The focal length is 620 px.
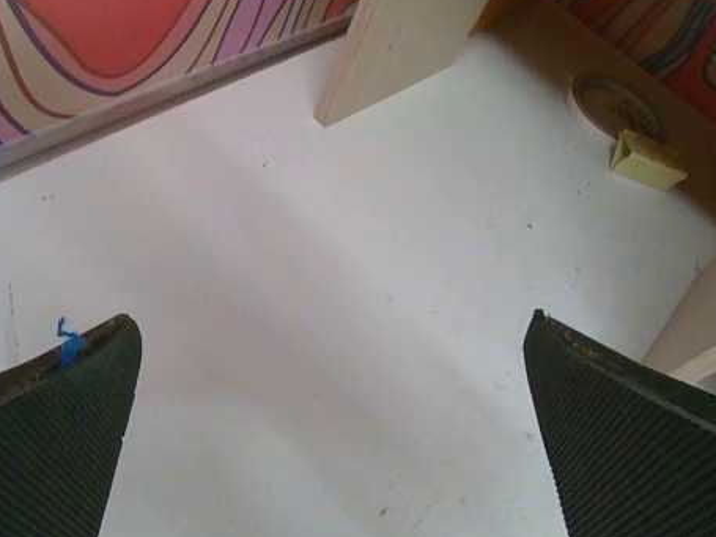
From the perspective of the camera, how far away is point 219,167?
35.3cm

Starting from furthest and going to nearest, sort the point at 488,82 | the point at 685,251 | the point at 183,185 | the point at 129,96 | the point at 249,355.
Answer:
1. the point at 488,82
2. the point at 685,251
3. the point at 129,96
4. the point at 183,185
5. the point at 249,355

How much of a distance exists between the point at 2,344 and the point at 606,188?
16.25 inches

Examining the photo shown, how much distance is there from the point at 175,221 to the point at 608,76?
430mm

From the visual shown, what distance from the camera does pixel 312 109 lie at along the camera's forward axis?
16.04 inches

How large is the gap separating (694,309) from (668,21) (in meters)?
0.36

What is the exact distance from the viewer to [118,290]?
290 millimetres

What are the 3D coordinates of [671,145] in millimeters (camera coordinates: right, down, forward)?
(273, -107, 542)

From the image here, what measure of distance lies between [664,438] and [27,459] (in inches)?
3.73

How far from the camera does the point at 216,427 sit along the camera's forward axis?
27.1 cm

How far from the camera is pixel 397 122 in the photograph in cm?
43.0

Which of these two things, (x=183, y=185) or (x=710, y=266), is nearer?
(x=183, y=185)

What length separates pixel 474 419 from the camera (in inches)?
12.55

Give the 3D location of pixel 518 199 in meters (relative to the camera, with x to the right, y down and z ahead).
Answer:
(0.110, -0.048, 0.429)

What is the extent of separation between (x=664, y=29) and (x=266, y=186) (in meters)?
0.47

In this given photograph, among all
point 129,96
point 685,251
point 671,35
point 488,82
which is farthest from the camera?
point 671,35

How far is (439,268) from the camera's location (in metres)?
0.37

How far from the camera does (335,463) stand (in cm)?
28.0

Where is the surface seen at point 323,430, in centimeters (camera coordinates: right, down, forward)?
(-1.6, 7.5, 28.7)

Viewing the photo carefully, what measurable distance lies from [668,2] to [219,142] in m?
0.48

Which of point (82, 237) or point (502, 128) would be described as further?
point (502, 128)

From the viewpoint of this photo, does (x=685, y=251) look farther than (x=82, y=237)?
Yes

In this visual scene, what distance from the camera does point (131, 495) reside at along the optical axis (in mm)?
244
